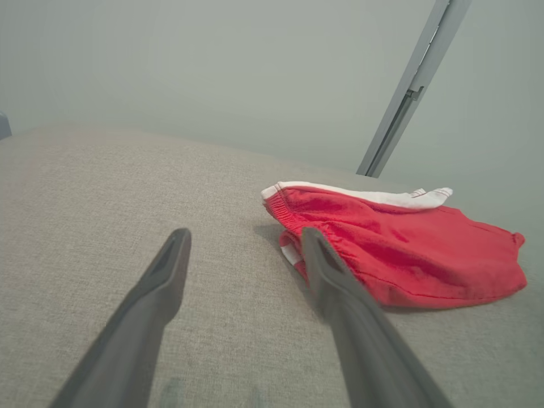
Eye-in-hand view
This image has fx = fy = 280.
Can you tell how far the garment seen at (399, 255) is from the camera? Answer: 22.1 cm.
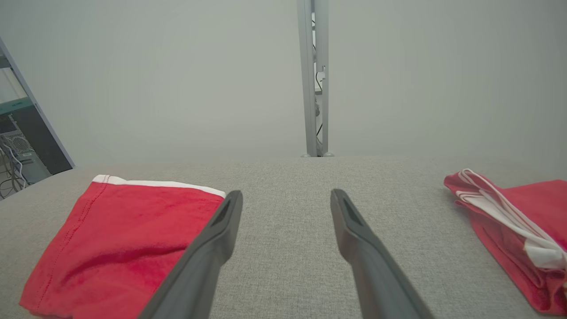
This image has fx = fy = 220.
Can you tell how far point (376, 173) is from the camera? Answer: 34.6 cm.
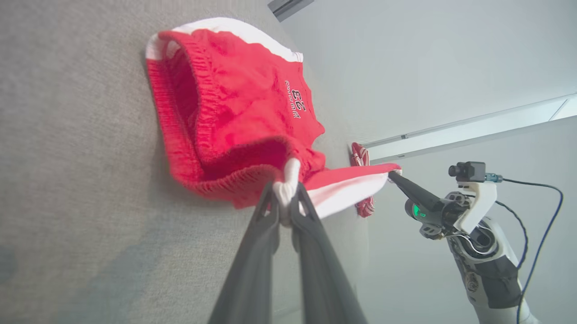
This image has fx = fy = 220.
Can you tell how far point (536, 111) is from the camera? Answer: 79.9 cm.
